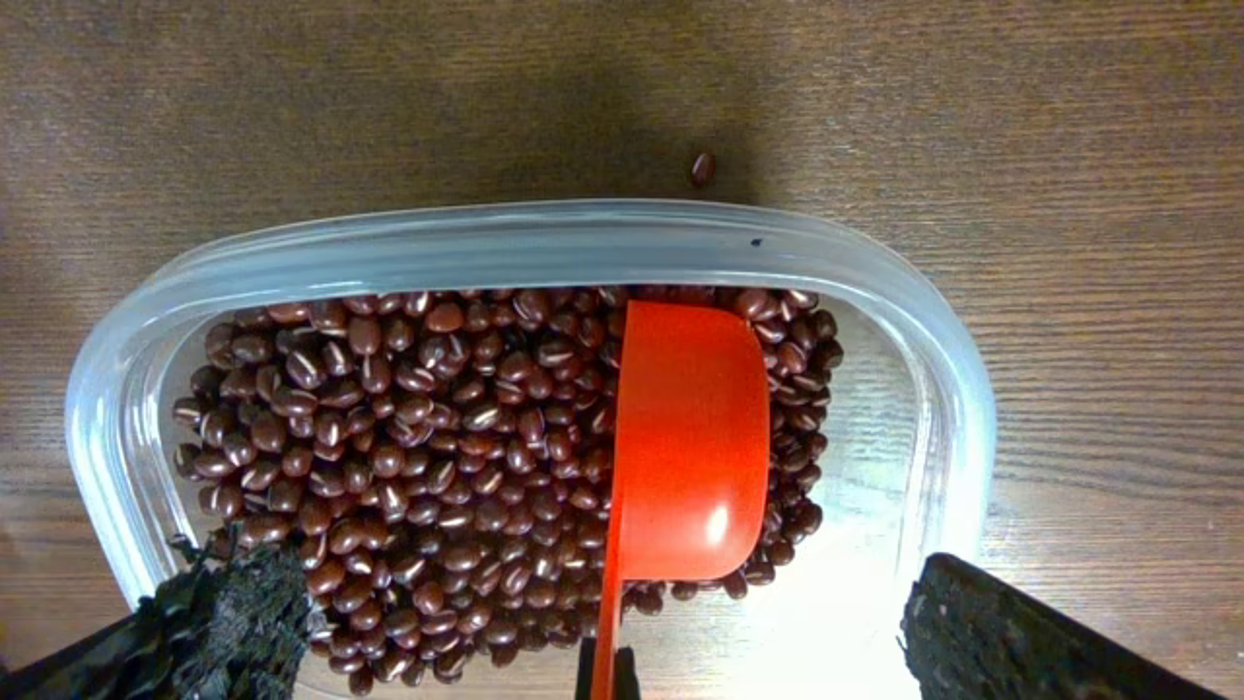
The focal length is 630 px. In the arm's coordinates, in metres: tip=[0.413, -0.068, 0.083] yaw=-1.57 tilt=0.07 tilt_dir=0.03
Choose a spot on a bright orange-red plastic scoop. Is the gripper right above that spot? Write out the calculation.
Bright orange-red plastic scoop: pixel (692, 382)
Going straight down, the gripper lands at: (616, 508)
Gap right in the picture: about 0.013 m
Gap up in the picture: about 0.020 m
Picture right, in the arm's axes = (cos(yaw), sin(yaw)) = (cos(-1.57), sin(-1.57)) = (0.001, -1.000)
Picture up, in the arm's axes = (-sin(yaw), cos(yaw)) = (1.000, 0.001)
Move = gap right * picture right + gap up * picture up = 0.013 * (0.001, -1.000) + 0.020 * (1.000, 0.001) = (0.020, -0.013) m
Goal = tip + move = (0.413, -0.068) + (0.020, -0.013) = (0.433, -0.081) m
Length of the move = sqrt(0.020^2 + (-0.013)^2) = 0.024 m
Lined up (within 0.02 m)? 0.024 >= 0.02, so no
